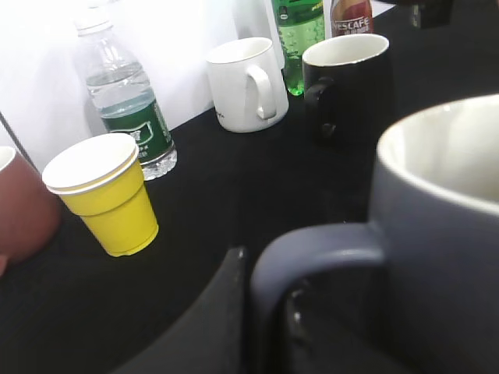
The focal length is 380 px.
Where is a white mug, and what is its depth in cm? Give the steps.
Location: (245, 81)
Edges: (210, 92), (283, 78)
Size in the image = √((283 − 210)² + (92 − 78)²) = 74 px
Physical size ≈ 8.6 cm
Distance from the camera = focal length × physical size ÷ size in the image = 380 × 8.6 ÷ 74 = 44.2 cm
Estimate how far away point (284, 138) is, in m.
0.409
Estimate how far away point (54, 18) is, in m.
0.383
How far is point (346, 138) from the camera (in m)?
0.362
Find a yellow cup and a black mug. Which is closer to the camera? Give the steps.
Yellow cup: at (106, 195), depth ≈ 27.7 cm
Black mug: at (350, 78), depth ≈ 33.6 cm
Depths: 27.7 < 33.6
Closer to the camera: yellow cup
